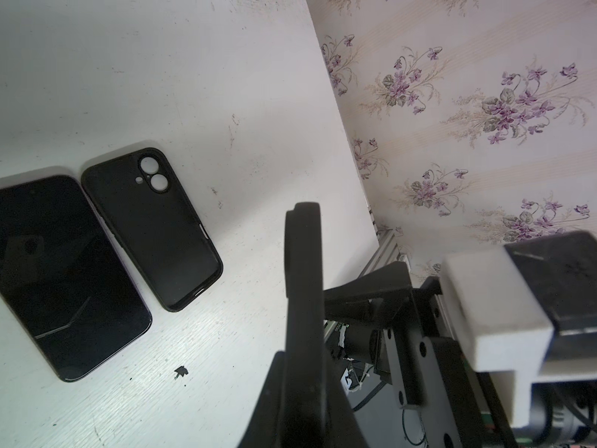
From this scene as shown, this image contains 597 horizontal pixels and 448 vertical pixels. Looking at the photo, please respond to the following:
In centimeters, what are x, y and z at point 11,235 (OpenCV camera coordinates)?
(-20.7, 0.8, 18.6)

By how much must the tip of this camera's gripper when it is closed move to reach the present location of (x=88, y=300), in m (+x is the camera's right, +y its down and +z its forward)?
(-0.176, 0.010, 0.119)

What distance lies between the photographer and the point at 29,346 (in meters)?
0.194

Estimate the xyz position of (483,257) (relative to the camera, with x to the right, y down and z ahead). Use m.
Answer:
(0.065, 0.011, 0.088)

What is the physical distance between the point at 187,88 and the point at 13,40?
13.6 centimetres

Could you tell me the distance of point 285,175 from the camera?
0.404 metres

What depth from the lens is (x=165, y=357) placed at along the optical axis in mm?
259

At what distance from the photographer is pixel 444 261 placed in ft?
0.311

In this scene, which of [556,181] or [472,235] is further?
[472,235]

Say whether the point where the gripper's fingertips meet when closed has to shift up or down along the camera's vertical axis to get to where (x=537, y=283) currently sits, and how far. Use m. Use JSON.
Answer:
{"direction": "up", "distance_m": 0.033}

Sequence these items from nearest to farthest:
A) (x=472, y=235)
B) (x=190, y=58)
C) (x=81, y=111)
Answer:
(x=81, y=111)
(x=190, y=58)
(x=472, y=235)

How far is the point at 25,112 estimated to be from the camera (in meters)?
0.201

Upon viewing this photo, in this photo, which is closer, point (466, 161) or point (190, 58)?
point (190, 58)

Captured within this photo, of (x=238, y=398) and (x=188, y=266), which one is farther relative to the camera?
(x=238, y=398)

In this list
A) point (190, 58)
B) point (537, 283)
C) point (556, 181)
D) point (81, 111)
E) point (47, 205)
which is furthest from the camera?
point (556, 181)

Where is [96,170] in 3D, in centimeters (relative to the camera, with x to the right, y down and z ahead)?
(-18.0, -4.5, 22.7)

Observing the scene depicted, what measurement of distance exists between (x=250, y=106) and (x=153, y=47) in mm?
128

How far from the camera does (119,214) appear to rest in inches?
9.34

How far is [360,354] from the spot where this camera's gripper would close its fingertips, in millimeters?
384

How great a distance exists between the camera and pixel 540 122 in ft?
1.427

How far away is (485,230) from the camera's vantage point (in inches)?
22.08

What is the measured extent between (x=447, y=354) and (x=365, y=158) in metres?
0.566

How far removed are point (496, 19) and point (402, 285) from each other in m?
0.511

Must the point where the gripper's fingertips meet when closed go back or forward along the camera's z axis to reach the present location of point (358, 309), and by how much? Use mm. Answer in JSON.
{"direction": "forward", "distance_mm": 101}

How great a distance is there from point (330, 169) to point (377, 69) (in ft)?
0.805

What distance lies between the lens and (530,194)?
48.7 centimetres

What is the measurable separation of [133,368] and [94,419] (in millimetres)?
40
